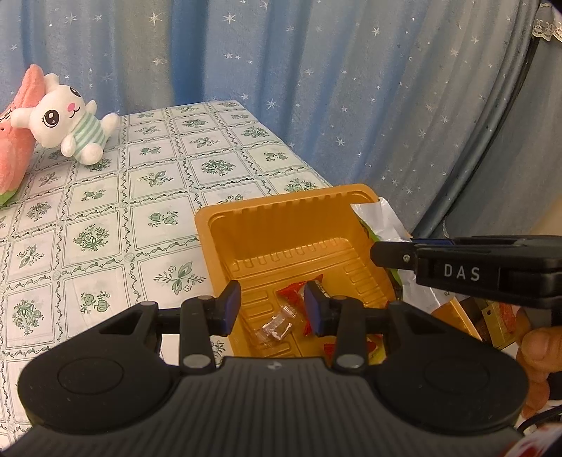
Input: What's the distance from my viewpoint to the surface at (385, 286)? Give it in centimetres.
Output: 28.2 cm
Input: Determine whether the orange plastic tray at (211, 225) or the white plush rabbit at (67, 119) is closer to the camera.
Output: the orange plastic tray
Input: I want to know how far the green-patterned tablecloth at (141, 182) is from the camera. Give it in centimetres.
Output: 34.9 cm
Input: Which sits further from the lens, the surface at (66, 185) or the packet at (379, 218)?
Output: the surface at (66, 185)
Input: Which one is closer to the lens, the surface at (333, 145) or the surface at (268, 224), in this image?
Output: the surface at (268, 224)
